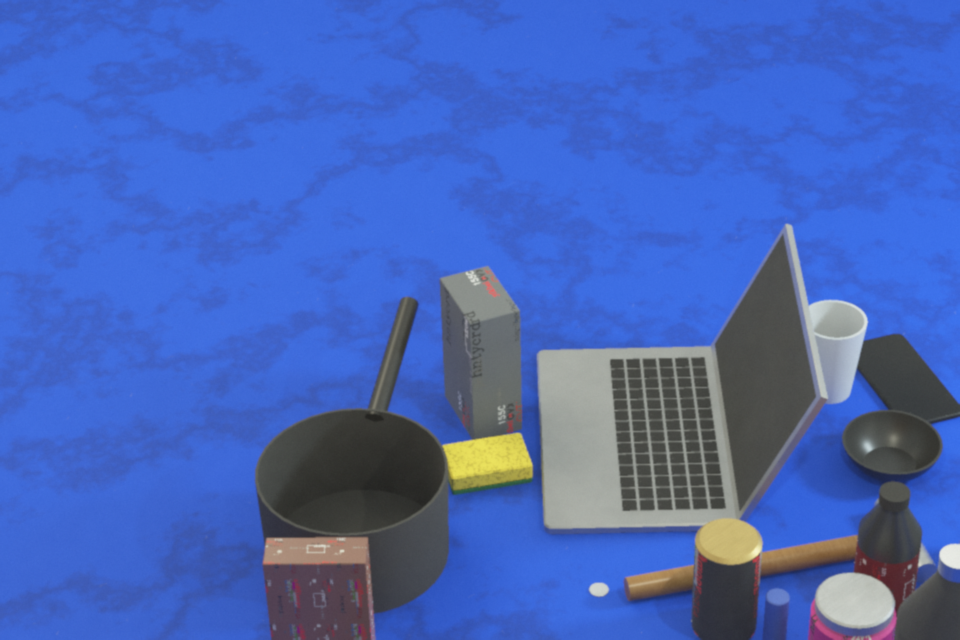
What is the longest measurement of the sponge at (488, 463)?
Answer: approx. 0.09 m
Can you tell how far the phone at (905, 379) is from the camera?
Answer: approx. 2.51 m
